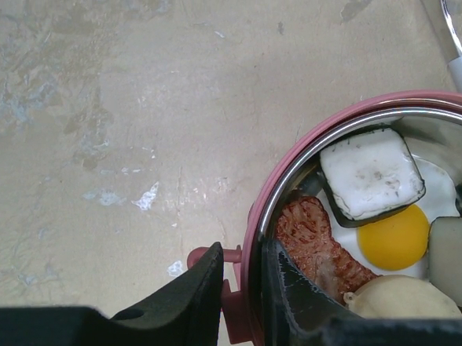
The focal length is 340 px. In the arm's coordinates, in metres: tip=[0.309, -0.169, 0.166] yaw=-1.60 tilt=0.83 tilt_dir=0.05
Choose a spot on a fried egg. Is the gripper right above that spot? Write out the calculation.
Fried egg: pixel (385, 245)
Spot straight below the gripper: (248, 244)
Gap right in the picture ≈ 0.068 m
Gap up in the picture ≈ -0.005 m
Picture right, in the arm's axes = (cos(yaw), sin(yaw)) = (cos(-1.60), sin(-1.60)) = (-0.029, -1.000)
Picture up, in the arm's axes = (-sin(yaw), cos(yaw)) = (1.000, -0.029)
Move = gap right × picture right + gap up × picture up = 0.068 × (-0.029, -1.000) + (-0.005) × (1.000, -0.029) = (-0.007, -0.068) m
New position = tip + move = (0.309, -0.169) + (-0.007, -0.068) = (0.302, -0.237) m
Distance to move = √((-0.007)² + (-0.068)²) = 0.068 m
Lined up (within 0.02 m)? 0.068 ≥ 0.02, so no
